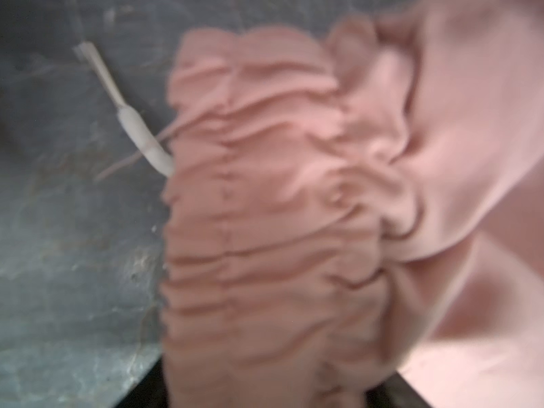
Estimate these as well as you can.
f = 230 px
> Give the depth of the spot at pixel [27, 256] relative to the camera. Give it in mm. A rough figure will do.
77 millimetres.
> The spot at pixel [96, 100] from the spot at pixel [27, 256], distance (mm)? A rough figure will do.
55 millimetres.
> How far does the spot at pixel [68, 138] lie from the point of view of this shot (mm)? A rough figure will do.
71 millimetres.
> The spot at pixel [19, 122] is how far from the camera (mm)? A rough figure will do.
67 millimetres.
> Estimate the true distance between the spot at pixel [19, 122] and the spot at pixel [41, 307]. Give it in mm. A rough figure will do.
60 millimetres.
